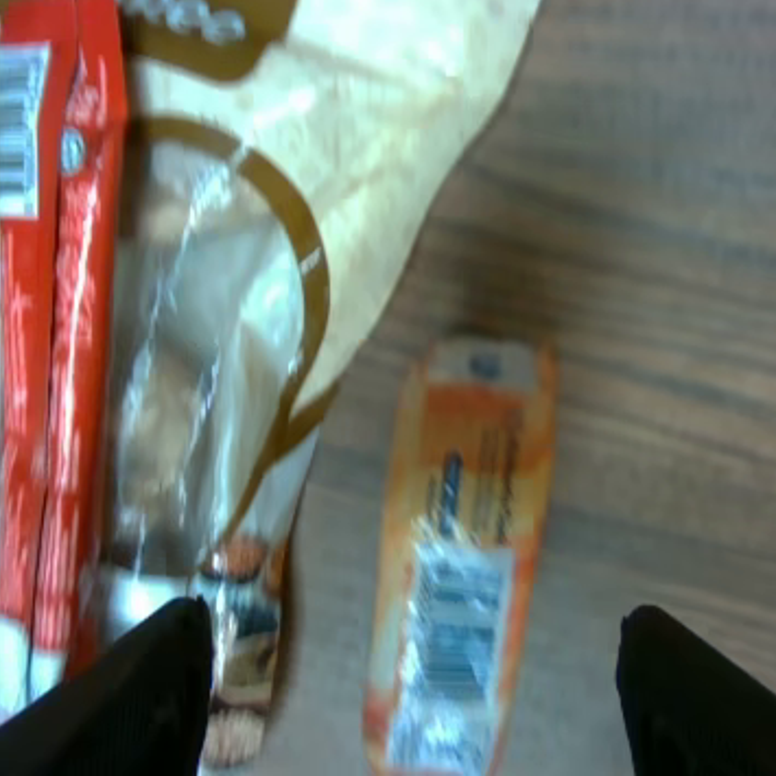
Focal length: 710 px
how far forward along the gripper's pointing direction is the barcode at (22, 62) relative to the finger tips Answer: 7.3 cm.
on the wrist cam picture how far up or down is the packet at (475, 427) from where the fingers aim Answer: Up by 1.9 cm.
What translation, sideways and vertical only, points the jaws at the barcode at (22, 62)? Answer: Left by 7.6 cm / up by 7.0 cm.
